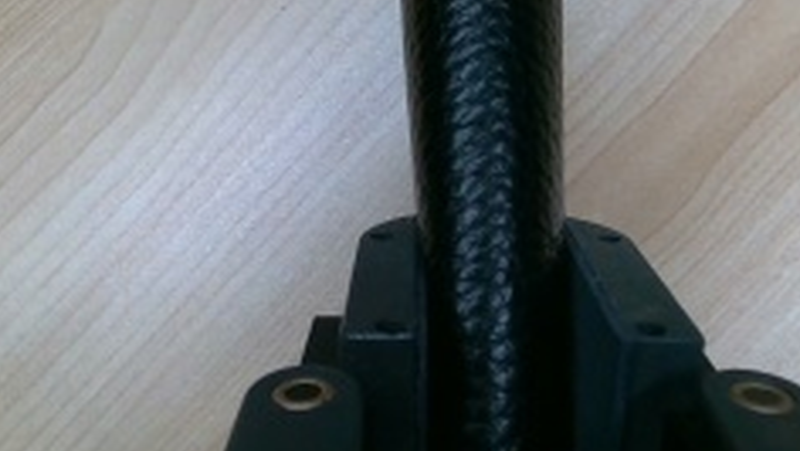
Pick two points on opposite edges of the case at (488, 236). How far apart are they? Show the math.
Real size ≈ 1.8 cm
Edge pixels: (422, 238), (561, 235)
Apparent size = √((561 - 422)² + (238 - 235)²) = 139 px
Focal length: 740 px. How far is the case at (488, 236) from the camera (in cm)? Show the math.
Depth = focal length × real size / apparent size = 740 × 1.8 / 139 = 9.6 cm
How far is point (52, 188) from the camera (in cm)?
19.4
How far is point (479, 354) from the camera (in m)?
0.090
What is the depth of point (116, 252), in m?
0.189
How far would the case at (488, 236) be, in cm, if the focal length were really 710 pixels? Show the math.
Depth = focal length × real size / apparent size = 710 × 1.8 / 139 = 9.2 cm
